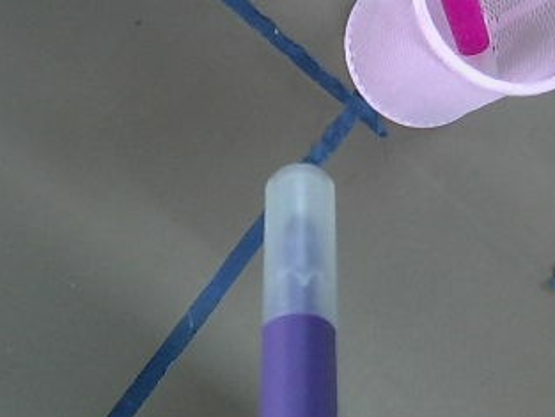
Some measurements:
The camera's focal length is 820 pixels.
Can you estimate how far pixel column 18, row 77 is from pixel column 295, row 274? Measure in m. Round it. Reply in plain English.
I'd say 0.26m.
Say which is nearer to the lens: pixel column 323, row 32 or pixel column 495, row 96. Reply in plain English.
Pixel column 495, row 96 is nearer the lens.
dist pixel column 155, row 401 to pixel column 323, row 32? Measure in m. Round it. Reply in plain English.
approx 0.20m
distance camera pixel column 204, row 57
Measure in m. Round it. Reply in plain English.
Roughly 0.41m.
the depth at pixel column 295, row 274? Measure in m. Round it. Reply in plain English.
It's 0.18m away.
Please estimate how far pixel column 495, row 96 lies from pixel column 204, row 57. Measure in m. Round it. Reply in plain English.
They're about 0.14m apart.
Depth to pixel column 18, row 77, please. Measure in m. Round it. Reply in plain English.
Close to 0.39m.
